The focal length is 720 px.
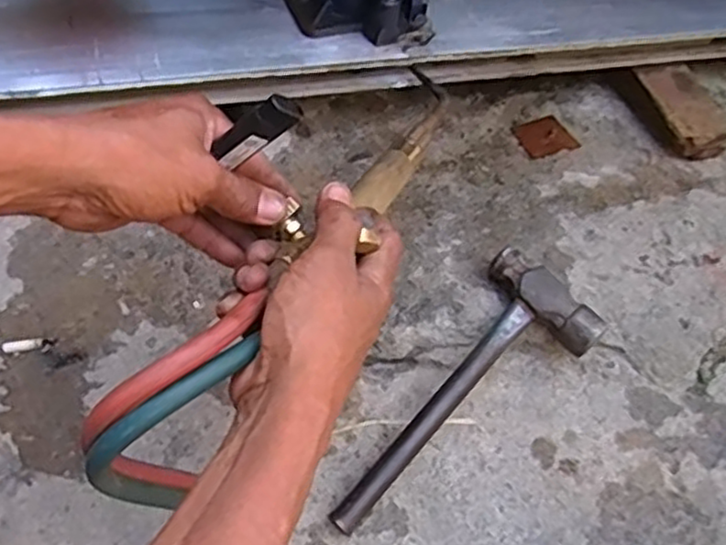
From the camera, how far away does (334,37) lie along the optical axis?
0.66 m

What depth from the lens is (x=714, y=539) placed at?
0.56m

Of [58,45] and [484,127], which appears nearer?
[58,45]

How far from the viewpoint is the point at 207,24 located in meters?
0.66

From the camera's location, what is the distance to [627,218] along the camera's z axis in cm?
68.3

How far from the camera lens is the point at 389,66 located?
0.67 metres

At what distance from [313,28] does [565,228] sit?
0.973 feet

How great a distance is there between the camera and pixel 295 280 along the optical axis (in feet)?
1.17

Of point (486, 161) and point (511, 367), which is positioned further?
point (486, 161)

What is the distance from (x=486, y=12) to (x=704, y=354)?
38.3 centimetres

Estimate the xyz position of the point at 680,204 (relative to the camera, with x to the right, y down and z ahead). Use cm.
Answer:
(30.6, -6.6, 70.0)

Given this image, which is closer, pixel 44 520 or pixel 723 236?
pixel 44 520

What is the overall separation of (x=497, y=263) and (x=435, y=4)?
278mm

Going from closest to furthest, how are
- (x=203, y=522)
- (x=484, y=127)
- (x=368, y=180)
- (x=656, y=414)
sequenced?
(x=203, y=522) → (x=368, y=180) → (x=656, y=414) → (x=484, y=127)

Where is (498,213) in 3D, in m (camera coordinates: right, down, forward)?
(0.127, -0.055, 0.678)

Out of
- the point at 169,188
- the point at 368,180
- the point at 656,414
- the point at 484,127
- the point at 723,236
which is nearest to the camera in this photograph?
the point at 169,188

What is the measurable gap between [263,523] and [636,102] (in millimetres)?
646

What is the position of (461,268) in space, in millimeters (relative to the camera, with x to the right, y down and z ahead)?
(87, -4, 636)

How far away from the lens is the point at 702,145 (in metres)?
0.72

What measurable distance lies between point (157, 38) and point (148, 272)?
0.685ft

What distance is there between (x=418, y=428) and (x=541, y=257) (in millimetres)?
200

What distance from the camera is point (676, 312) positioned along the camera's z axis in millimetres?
629

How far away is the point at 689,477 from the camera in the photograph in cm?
58.6
